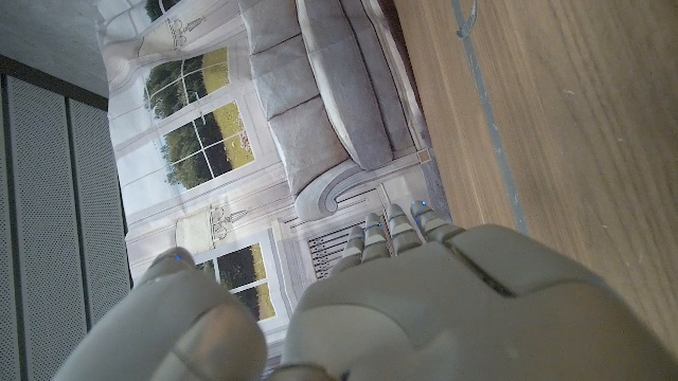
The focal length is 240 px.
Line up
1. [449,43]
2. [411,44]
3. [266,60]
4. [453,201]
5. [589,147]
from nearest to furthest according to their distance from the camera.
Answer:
[589,147] → [449,43] → [453,201] → [411,44] → [266,60]

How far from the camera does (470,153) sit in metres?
0.329

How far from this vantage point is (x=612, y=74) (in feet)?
0.410

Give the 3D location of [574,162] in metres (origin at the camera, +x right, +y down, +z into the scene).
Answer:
(0.165, -0.022, 0.162)

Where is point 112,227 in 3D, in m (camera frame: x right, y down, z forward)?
(-1.119, 0.139, 1.192)

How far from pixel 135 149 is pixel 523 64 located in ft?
2.760

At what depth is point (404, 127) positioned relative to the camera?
53.4 cm

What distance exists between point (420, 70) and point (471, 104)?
0.235 meters

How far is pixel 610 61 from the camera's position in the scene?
124mm

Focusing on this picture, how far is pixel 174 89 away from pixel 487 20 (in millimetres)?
713

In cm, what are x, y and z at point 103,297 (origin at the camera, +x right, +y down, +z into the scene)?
(-107.9, 43.3, 110.1)

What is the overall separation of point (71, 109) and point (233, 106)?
1.176m

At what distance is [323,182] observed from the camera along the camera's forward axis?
55.4cm

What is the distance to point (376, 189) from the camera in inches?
20.81

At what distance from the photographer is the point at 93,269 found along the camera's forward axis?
1.095 m

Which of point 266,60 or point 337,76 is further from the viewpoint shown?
point 266,60

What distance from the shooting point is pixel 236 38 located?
657mm

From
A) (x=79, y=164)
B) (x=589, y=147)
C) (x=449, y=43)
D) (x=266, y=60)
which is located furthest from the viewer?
(x=79, y=164)

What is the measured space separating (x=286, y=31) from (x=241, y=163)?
0.343 meters

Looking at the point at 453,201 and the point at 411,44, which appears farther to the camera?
the point at 411,44

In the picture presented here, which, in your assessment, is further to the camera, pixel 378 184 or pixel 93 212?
pixel 93 212

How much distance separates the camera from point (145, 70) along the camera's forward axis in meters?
0.669

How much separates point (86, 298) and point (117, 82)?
0.926m
